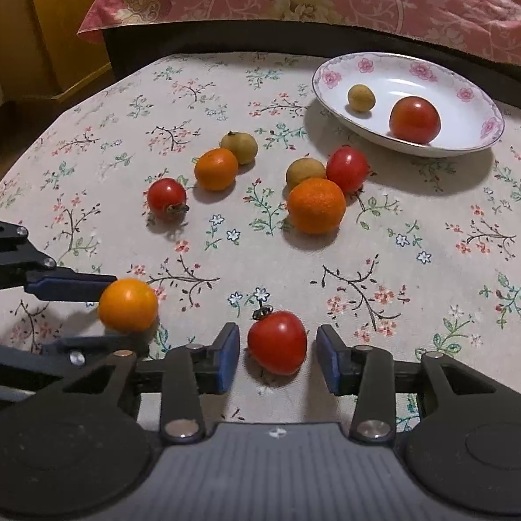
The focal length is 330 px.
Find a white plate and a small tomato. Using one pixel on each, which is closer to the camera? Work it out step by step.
White plate: at (480, 97), depth ~ 24.6 cm
Small tomato: at (277, 341), depth ~ 13.3 cm
Comparison: 13.3 < 24.6
Closer: small tomato
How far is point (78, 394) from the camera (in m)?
0.06
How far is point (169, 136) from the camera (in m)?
0.27
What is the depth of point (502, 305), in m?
0.16
